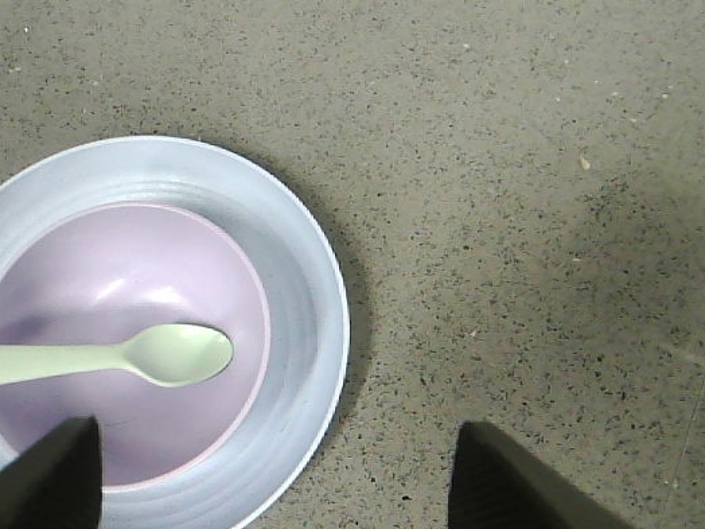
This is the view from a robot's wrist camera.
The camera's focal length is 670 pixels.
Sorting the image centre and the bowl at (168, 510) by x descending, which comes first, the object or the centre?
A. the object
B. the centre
B
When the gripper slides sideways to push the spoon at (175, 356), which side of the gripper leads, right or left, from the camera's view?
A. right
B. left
B
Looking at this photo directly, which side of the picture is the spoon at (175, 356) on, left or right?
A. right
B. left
B
